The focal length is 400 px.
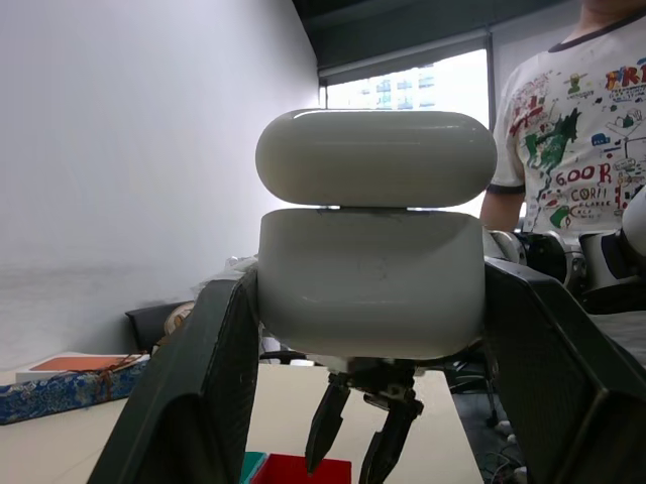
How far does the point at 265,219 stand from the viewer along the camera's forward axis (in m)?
0.10

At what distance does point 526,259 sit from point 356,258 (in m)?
0.27

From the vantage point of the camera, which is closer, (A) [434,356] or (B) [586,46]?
(A) [434,356]

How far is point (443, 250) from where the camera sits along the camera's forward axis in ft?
0.29

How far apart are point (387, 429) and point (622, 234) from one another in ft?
0.75

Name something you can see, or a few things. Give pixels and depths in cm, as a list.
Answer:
- person (576, 112): 64.5 cm

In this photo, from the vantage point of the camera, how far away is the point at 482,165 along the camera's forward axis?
8.1 cm

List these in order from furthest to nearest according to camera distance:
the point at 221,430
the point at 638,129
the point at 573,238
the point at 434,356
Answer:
the point at 638,129 > the point at 573,238 > the point at 434,356 > the point at 221,430

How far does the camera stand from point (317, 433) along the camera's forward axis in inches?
10.39

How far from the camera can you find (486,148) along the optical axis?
0.266 feet

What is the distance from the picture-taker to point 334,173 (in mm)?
83

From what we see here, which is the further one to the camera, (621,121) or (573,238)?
(621,121)

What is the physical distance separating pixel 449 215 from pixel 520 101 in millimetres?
785

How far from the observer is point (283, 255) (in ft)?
0.30

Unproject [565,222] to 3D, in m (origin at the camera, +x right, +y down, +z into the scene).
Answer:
(0.421, -0.038, 0.669)

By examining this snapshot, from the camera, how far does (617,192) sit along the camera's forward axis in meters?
0.60

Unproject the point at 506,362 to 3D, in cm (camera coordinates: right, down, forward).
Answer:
(3.8, 2.4, 8.1)
